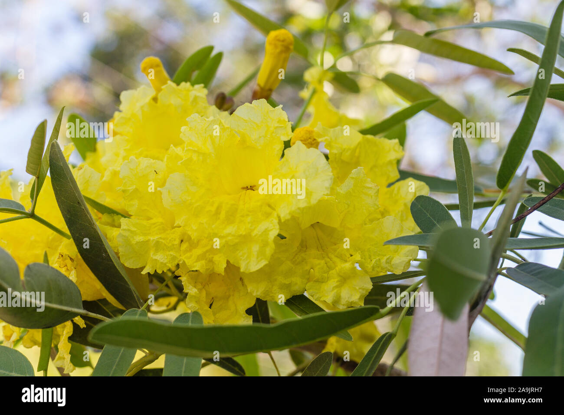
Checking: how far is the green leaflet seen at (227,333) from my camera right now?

19 cm

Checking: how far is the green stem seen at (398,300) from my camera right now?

22 cm

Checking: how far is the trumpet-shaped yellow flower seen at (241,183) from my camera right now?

25 cm

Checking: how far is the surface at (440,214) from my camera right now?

24 cm

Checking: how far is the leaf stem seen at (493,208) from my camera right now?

25 cm

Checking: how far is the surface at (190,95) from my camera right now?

29 cm

